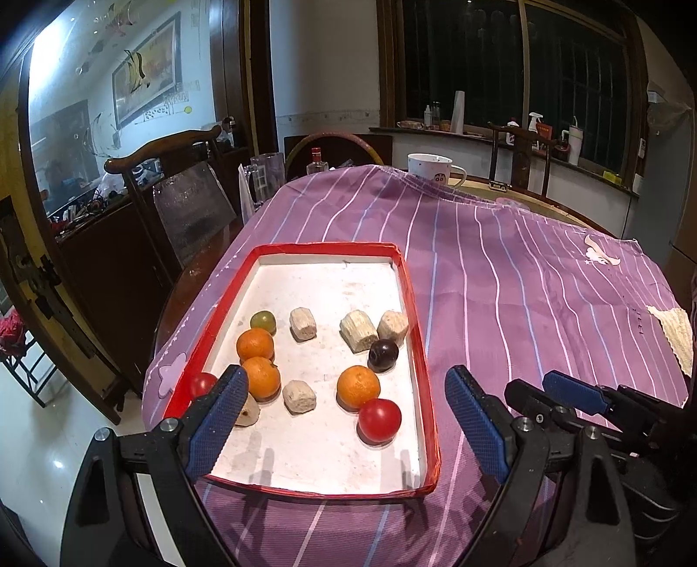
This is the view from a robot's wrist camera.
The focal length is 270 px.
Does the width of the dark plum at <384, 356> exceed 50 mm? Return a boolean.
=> False
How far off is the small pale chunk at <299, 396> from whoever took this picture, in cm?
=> It's roughly 19.0 cm from the lens.
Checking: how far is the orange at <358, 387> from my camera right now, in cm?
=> Depth: 19.0 cm.
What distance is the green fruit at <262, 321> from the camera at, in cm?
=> Roughly 25.9 cm.
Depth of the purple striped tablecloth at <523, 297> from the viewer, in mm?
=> The camera is 297 mm from the purple striped tablecloth at <523, 297>.
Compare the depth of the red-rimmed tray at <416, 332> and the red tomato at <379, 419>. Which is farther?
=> The more distant is the red-rimmed tray.
